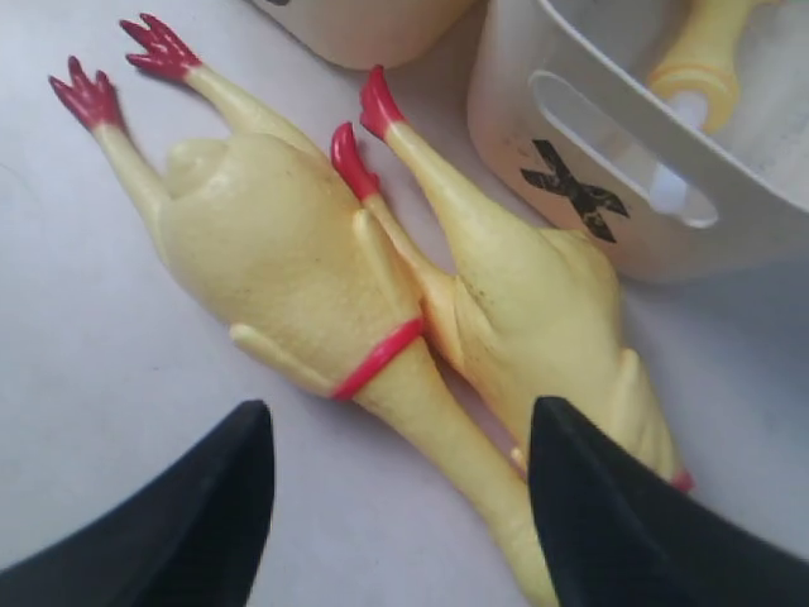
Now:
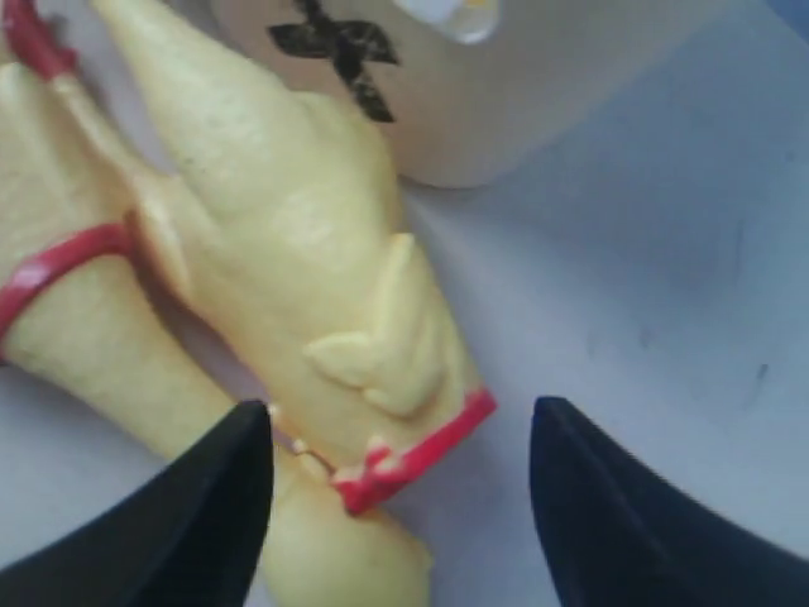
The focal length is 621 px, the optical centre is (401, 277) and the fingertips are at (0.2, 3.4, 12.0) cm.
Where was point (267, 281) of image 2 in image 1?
[529, 377]
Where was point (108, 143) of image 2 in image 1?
[402, 246]
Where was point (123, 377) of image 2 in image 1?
[426, 423]
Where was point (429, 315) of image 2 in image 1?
[649, 420]
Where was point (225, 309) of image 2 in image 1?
[491, 383]
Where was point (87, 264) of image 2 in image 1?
[409, 347]
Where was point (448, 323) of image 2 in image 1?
[662, 425]
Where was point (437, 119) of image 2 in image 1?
[653, 250]
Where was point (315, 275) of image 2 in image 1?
[566, 381]
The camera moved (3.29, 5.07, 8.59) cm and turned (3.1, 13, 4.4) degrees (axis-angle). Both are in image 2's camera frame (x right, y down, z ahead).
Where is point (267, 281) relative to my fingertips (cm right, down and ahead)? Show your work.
Same point in image 1: (529, 377)
Lens distortion: small
With the camera's turn undone = (529, 377) rotated by (-3.1, -13, -4.4) degrees = (395, 405)
Parallax in x = 395 - 267 = 128 px
Pixels from centre = 395 - 401 = -6 px
Depth = (focal length · move right - pixels from centre · move ahead) / parallax = (621 · 3.29 - (-6) · 8.59) / 128 = (2043.09 - (-51.54)) / 128 = 2094.63 / 128 = 16.4 cm
Right of the camera = (x - centre x) · depth / focal length = (267 - 401) · 16.4 / 621 = -3.5 cm
Down from the camera = (y - centre y) · depth / focal length = (281 - 277) · 16.4 / 621 = 0.1 cm
From the fingertips = (right, down, depth) - fingertips = (-3.5, 0.1, 16.4) - (0.2, 3.4, 12.0) = (-3.7, -3.3, 4.4) cm
Between the fingers? no
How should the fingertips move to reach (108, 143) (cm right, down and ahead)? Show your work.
Same point in image 1: (402, 246)
Lens distortion: small
With the camera's turn undone = (402, 246) rotated by (-3.1, -13, -4.4) degrees = (258, 285)
Parallax in x = 258 - 108 = 150 px
Pixels from centre = 258 - 401 = -143 px
Depth = (focal length · move right - pixels from centre · move ahead) / parallax = (621 · 3.29 - (-143) · 8.59) / 150 = (2043.09 - (-1228.37)) / 150 = 3271.46 / 150 = 21.8 cm
Right of the camera = (x - centre x) · depth / focal length = (108 - 401) · 21.8 / 621 = -10.3 cm
Down from the camera = (y - centre y) · depth / focal length = (143 - 277) · 21.8 / 621 = -4.7 cm
From the fingertips = (right, down, depth) - fingertips = (-10.3, -4.7, 21.8) - (0.2, 3.4, 12.0) = (-10.5, -8.1, 9.8) cm
Between the fingers? no
